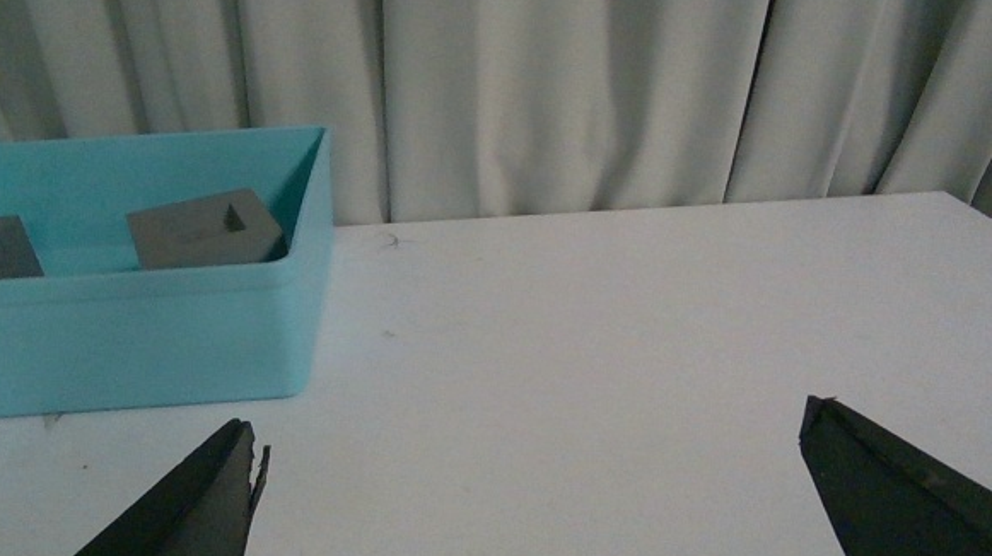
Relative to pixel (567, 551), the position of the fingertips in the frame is higher.
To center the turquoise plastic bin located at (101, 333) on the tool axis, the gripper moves 0.206 meters left and 0.154 meters down.
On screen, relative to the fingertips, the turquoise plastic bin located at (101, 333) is higher.
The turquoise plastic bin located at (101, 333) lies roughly 0.351 meters from the fingertips.
